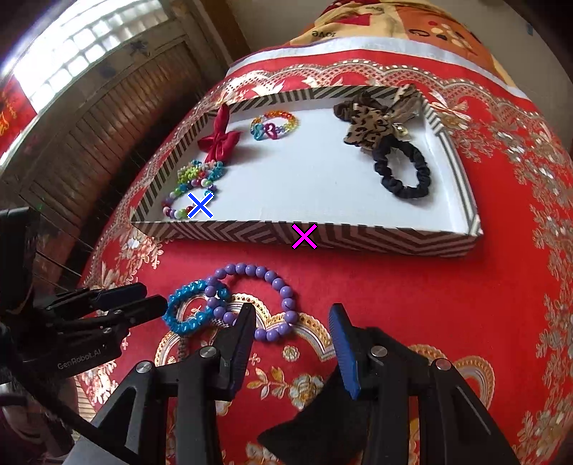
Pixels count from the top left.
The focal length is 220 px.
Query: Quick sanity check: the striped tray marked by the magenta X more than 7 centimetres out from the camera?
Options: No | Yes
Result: Yes
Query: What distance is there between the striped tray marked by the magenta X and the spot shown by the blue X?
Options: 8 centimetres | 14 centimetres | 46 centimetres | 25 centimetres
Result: 14 centimetres
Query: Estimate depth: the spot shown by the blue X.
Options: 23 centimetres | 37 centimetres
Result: 23 centimetres
